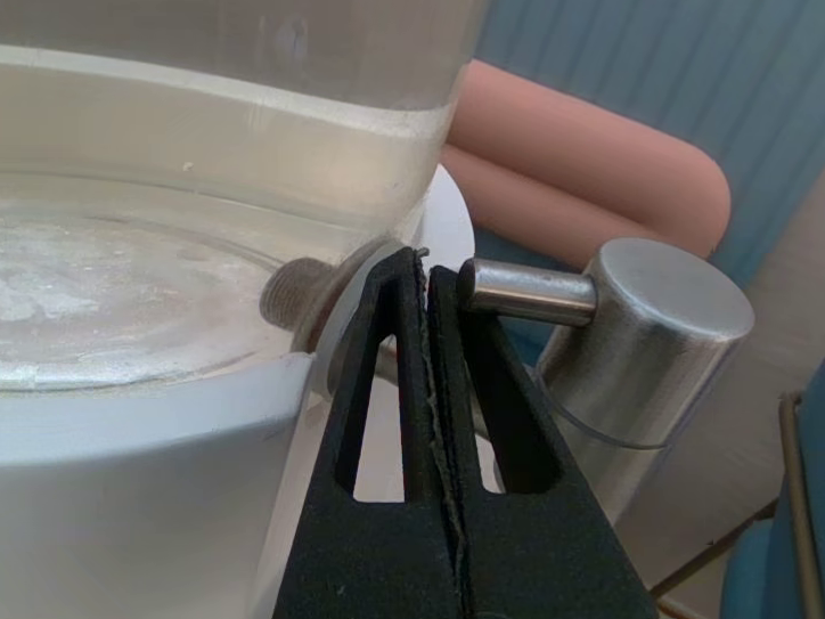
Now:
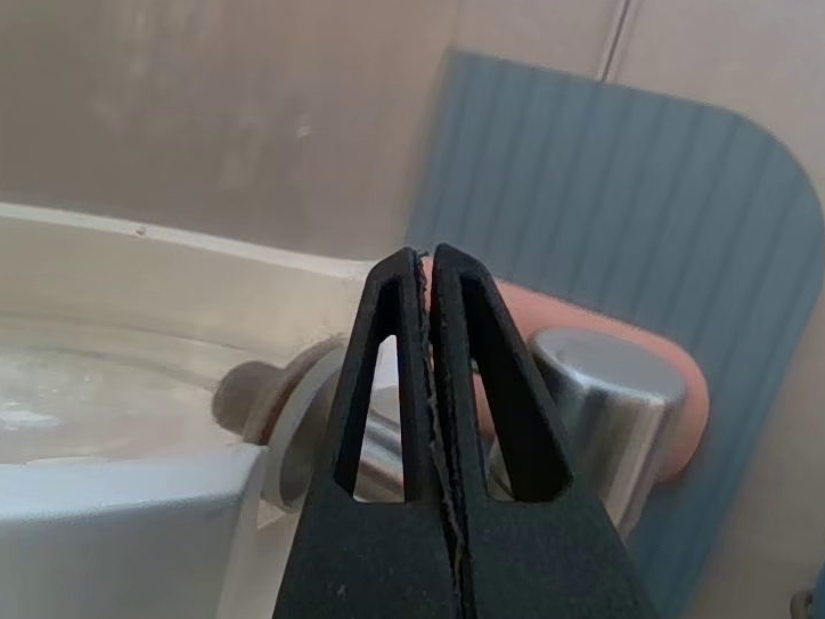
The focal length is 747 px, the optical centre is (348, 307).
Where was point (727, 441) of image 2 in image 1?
[743, 249]
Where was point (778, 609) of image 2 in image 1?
[768, 405]
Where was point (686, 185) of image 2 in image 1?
out of view
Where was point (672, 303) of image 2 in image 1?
[707, 106]
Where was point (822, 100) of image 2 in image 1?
out of view
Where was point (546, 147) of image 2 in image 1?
out of view
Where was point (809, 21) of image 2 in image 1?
out of view
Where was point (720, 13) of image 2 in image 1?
out of view
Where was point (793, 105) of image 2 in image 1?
out of view
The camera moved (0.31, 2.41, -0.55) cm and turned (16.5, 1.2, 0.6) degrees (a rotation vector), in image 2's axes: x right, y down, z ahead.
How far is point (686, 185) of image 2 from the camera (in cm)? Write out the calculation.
Same point in image 1: out of view, so can't triangulate
Estimated depth ≈ 98.7 cm
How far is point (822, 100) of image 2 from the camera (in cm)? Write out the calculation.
Same point in image 1: out of view, so can't triangulate
Estimated depth ≈ 91.4 cm
